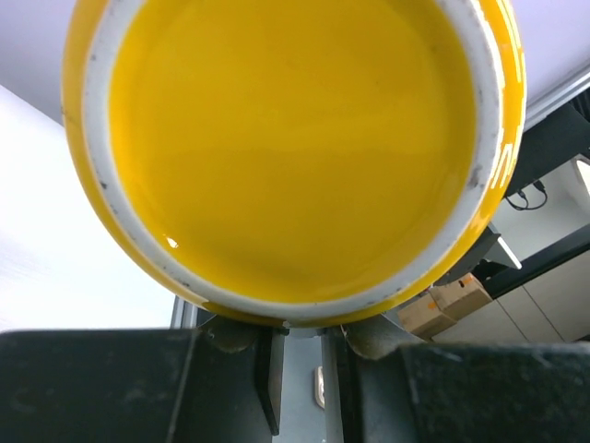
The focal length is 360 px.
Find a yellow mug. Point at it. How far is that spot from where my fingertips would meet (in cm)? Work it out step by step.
Where the fingertips would meet: at (302, 268), depth ≈ 14.9 cm
Yellow mug: at (296, 161), depth ≈ 6.6 cm
Forward = object depth − fingertip depth = 6.6 − 14.9 = -8.3 cm
Right of the fingertips ≈ -0.2 cm
Down from the fingertips ≈ -3.0 cm
Straight-line distance = √(forward² + right² + down²) = √((-8.3)² + (-0.2)² + (-3.0)²) = 8.8 cm
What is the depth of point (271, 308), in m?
0.076
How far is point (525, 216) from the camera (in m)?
4.079
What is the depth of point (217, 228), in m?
0.072
